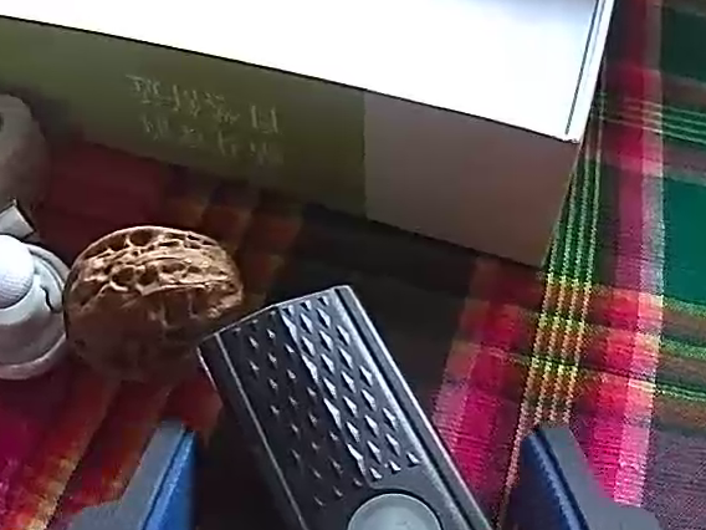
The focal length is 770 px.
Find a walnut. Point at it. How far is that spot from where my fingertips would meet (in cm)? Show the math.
Where the fingertips would meet: at (361, 458), depth ≈ 12.9 cm
Walnut: at (143, 296), depth ≈ 11.7 cm
Forward = object depth - fingertip depth = 11.7 - 12.9 = -1.2 cm
Right of the fingertips ≈ -3.4 cm
Down from the fingertips ≈ -2.9 cm
Total distance = sqrt(forward^2 + right^2 + down^2) = sqrt((-1.2)^2 + (-3.4)^2 + (-2.9)^2) = 4.6 cm
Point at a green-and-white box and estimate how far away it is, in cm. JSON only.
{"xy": [349, 5], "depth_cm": 20.5}
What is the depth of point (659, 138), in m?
0.175
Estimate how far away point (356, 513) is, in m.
0.099
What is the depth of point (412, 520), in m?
0.099
